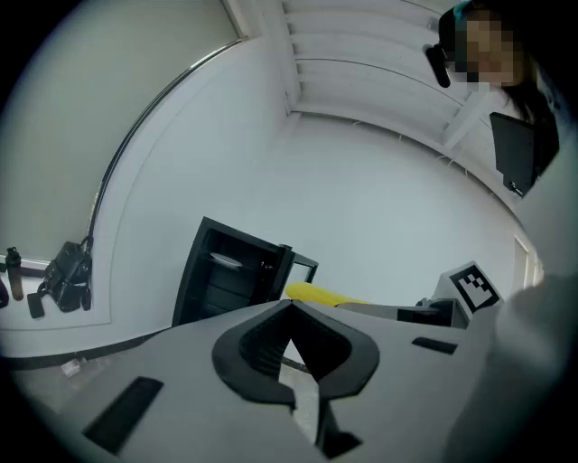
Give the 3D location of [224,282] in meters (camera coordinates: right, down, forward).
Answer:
(-0.407, 0.320, 0.778)

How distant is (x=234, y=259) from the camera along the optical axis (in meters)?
0.786

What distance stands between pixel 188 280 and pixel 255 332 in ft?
1.894

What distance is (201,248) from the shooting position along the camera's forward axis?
50.5 cm

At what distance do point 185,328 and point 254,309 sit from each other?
46mm

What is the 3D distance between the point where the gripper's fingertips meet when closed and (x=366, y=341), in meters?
0.068

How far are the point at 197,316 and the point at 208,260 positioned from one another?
418 millimetres

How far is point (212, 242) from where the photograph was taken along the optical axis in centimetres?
61.3

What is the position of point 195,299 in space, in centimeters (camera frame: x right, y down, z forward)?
(-48.6, 35.4, 58.2)

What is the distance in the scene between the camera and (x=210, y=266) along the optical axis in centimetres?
70.8

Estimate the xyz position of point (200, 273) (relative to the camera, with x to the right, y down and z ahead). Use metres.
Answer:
(-0.422, 0.199, 0.563)

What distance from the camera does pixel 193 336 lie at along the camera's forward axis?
0.160ft

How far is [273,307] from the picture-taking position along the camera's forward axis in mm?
92

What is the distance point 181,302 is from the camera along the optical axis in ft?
1.458

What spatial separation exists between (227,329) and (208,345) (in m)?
0.015

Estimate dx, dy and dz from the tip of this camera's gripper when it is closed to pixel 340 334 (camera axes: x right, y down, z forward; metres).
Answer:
(0.017, -0.002, -0.054)

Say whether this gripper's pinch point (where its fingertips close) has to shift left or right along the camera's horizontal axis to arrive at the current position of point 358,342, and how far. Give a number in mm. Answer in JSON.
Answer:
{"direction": "right", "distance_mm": 23}

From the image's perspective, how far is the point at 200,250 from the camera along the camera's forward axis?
0.497 metres

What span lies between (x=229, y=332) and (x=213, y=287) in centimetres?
88.0

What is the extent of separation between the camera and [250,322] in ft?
0.226
